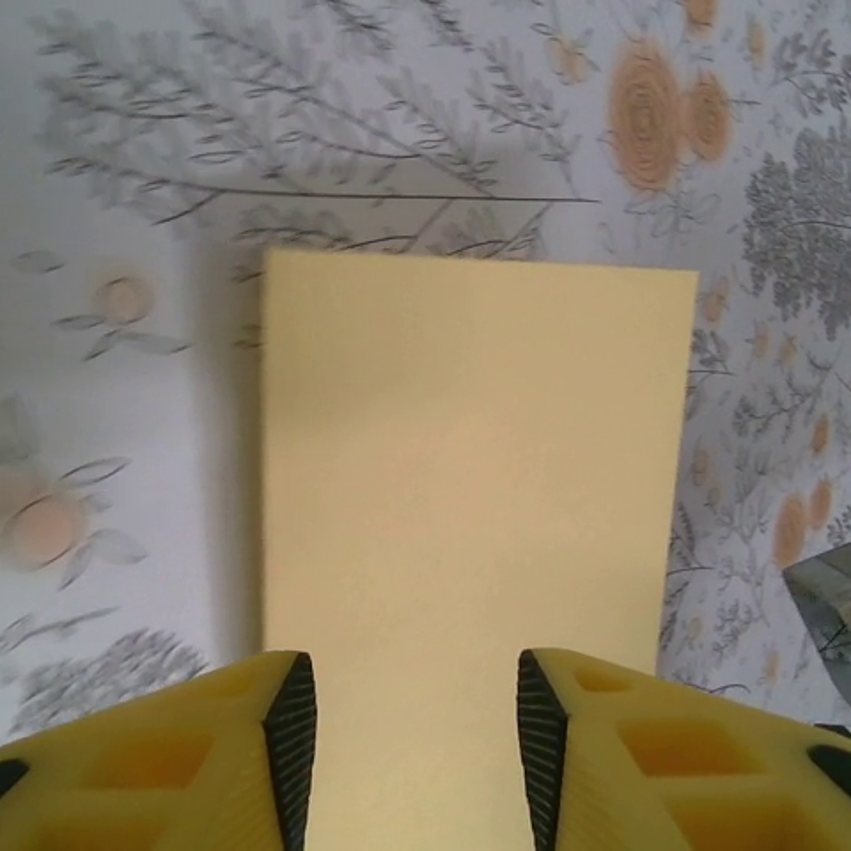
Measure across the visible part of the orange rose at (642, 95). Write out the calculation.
True size ~ 4.5 cm
Edges: (639, 43), (648, 190)
Apparent size = sqrt((648 - 639)**2 + (190 - 43)**2) = 147 px
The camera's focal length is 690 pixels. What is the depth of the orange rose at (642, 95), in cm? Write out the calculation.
Distance = focal length * true size / apparent size = 690 * 4.5 / 147 = 21.1 cm
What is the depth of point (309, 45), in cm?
14.1
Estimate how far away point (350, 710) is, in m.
0.143
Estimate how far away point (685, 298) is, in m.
0.159
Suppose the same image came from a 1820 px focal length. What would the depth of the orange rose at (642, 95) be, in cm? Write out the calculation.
Distance = focal length * true size / apparent size = 1820 * 4.5 / 147 = 55.7 cm
